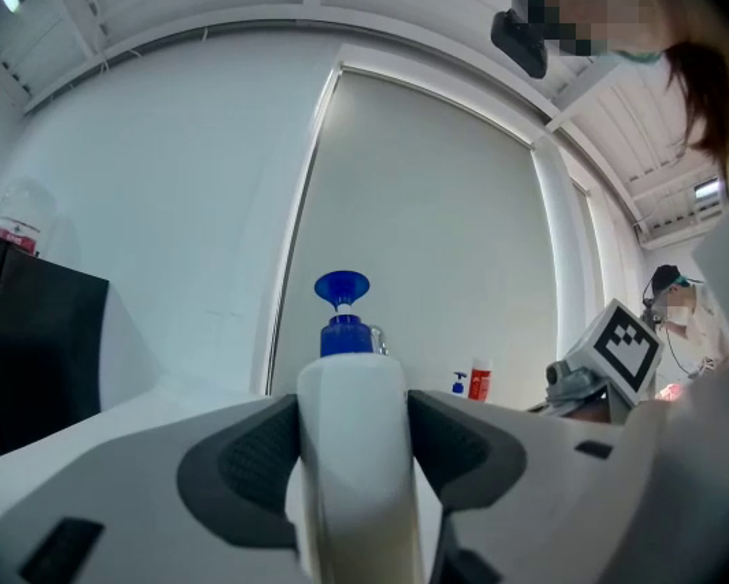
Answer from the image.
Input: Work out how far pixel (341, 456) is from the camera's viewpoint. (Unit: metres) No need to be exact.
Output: Approximately 0.07 metres.
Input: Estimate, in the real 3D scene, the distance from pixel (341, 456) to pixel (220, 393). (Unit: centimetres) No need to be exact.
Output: 53 centimetres
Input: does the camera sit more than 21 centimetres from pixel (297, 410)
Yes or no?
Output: no
